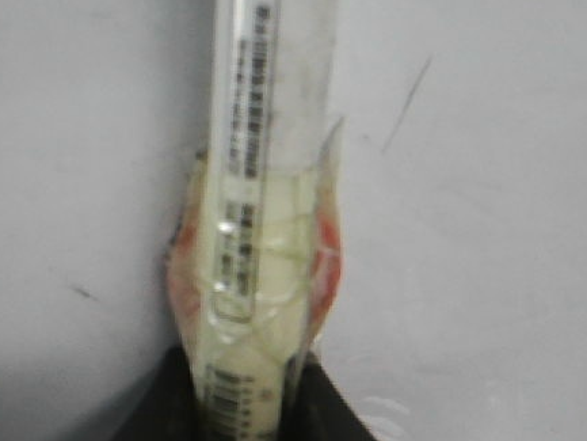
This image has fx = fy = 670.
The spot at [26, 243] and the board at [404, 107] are 66 mm apart.
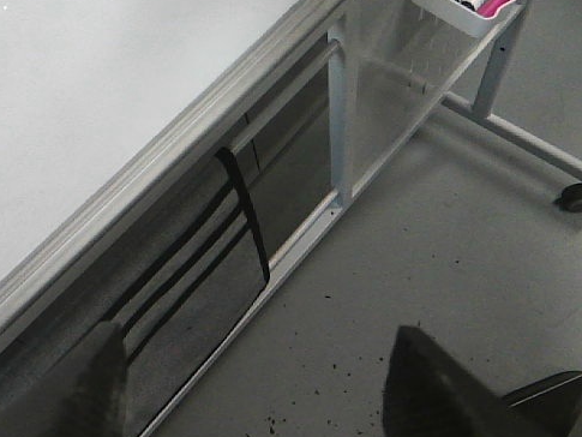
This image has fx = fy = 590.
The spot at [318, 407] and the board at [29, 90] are 882 mm apart.
